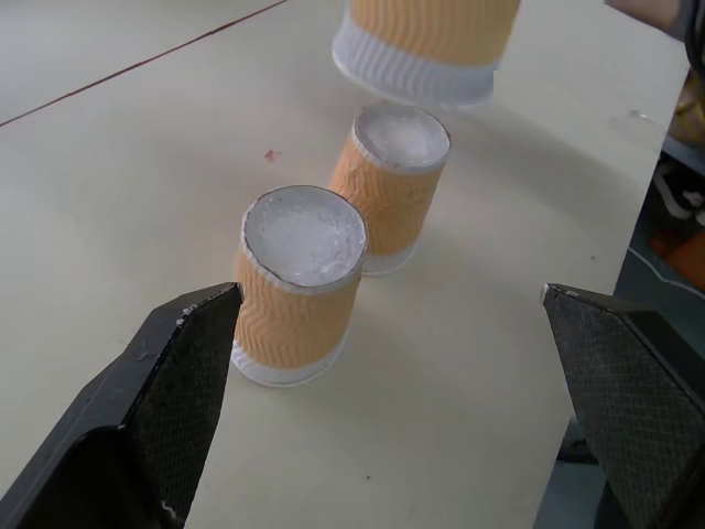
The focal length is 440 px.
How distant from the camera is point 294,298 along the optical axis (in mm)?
172

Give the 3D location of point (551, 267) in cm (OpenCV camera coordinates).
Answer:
(14.4, 0.2, 31.4)

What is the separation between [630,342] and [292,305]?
0.413ft

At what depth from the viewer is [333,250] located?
0.177m

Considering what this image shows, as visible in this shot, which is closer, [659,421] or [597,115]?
[659,421]

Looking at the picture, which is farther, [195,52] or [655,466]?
[195,52]

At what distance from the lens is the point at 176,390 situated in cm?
6.8

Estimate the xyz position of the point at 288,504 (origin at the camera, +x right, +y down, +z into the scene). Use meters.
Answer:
(-0.030, 0.111, 0.200)

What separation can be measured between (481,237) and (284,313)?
186 mm

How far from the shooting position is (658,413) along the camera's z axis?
6.4cm

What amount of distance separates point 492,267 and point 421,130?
11.8 centimetres

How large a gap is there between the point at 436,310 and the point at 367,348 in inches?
2.13

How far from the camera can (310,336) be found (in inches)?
7.68

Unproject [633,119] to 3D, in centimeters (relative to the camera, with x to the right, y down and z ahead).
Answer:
(30.3, -15.6, 46.3)

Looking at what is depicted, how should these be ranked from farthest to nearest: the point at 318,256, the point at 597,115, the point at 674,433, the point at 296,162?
the point at 597,115
the point at 296,162
the point at 318,256
the point at 674,433

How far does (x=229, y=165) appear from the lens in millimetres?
299

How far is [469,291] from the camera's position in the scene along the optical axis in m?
0.286

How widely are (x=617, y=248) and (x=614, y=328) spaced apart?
1.032 ft

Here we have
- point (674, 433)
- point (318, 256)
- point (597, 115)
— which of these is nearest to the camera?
point (674, 433)

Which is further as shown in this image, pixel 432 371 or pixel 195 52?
pixel 195 52

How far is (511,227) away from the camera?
328 millimetres

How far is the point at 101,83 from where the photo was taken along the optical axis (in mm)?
314

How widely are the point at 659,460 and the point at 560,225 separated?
0.307 meters
